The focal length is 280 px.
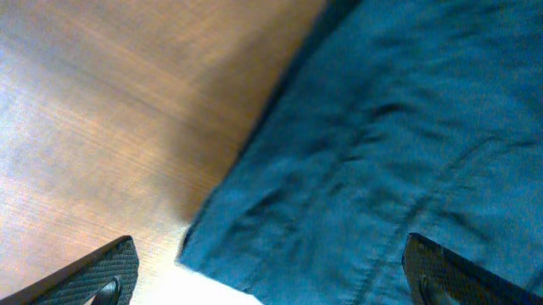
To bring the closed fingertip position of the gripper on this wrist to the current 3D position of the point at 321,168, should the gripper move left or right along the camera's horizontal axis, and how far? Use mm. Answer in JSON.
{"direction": "right", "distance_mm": 29}

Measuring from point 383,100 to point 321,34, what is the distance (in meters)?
0.052

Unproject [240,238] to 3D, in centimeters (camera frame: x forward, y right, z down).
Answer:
(16.2, -1.9, 5.1)

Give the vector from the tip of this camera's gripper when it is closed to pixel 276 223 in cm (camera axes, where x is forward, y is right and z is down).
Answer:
(6.9, 0.3, 0.8)

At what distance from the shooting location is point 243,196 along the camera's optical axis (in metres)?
0.153

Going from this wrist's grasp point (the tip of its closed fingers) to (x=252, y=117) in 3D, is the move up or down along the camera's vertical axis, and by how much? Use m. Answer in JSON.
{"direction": "up", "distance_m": 0.052}

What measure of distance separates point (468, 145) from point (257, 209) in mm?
145

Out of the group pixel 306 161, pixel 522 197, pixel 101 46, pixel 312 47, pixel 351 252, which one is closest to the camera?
pixel 101 46

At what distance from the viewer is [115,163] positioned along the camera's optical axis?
0.427 ft

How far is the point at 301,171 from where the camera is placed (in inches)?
6.18

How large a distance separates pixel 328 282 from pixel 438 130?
124mm

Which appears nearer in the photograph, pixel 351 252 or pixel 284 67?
pixel 284 67

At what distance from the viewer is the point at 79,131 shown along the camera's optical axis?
4.78 inches

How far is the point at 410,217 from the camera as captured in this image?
18.6 centimetres

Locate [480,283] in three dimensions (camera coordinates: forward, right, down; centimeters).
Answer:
(6.1, 4.7, 2.9)

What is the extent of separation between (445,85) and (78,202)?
207 mm

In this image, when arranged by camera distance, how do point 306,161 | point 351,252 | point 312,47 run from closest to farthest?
1. point 312,47
2. point 306,161
3. point 351,252

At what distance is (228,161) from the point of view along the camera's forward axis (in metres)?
0.144

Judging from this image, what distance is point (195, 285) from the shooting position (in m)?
0.167

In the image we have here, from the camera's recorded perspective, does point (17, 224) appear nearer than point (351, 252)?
Yes

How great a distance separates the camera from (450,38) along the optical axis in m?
0.149

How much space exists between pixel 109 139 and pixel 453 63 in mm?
186

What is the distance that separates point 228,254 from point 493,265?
0.223 m

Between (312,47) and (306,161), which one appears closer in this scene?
(312,47)

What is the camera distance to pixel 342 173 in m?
0.164

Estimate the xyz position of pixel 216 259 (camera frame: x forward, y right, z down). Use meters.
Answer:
(0.164, -0.033, 0.064)

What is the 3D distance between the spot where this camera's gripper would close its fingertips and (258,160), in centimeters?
6.1
